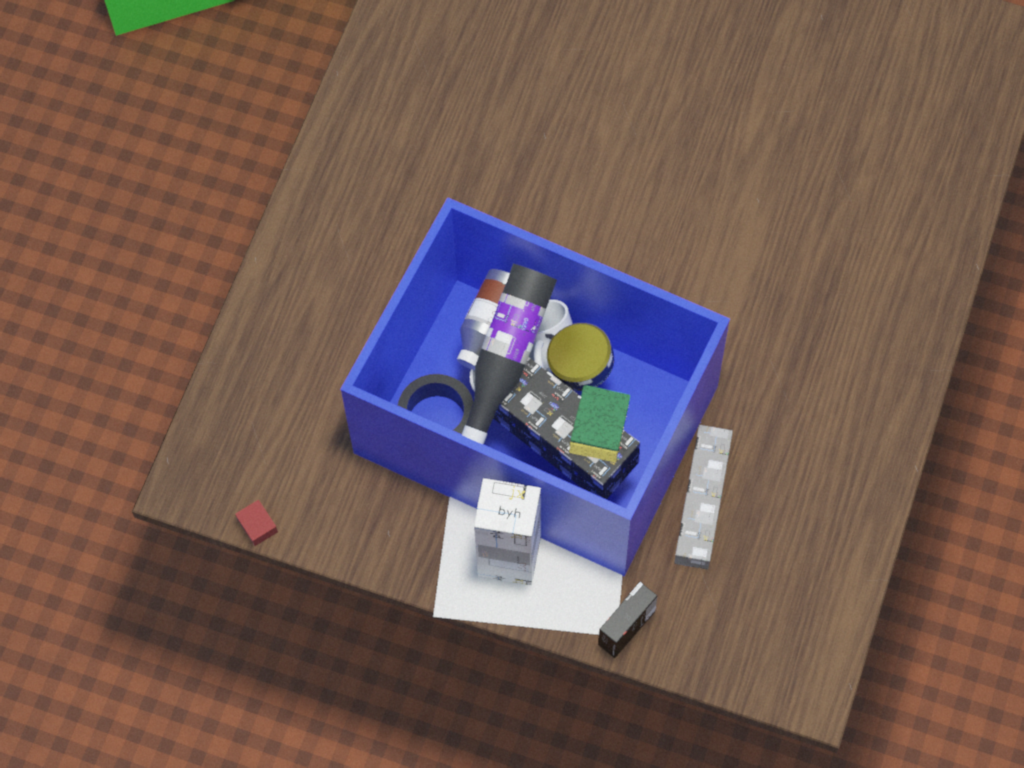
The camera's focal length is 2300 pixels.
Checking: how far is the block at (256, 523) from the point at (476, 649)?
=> ~0.68 m.
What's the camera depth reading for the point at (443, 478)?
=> ~3.00 m.
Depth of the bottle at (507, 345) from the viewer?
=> ~2.89 m.
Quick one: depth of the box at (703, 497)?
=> ~3.01 m.
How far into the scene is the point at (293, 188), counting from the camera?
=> ~3.24 m.
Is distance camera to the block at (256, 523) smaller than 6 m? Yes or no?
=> Yes.
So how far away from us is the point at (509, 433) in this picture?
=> ~3.09 m.
